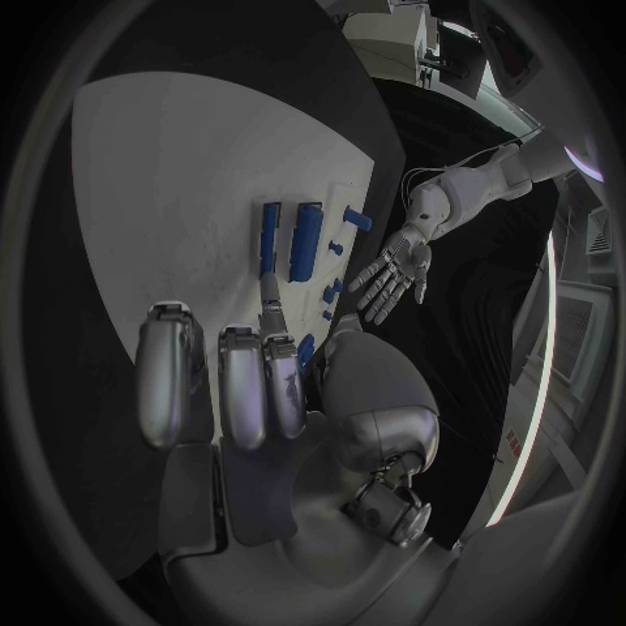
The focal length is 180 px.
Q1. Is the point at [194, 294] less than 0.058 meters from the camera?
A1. Nope

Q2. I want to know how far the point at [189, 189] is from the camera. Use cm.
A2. 9.5 centimeters

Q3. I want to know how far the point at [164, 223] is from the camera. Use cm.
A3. 9.0 centimeters

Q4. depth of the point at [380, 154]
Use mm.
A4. 340 millimeters

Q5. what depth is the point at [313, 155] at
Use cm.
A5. 17.5 centimeters

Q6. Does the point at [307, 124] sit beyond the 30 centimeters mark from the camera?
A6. Nope

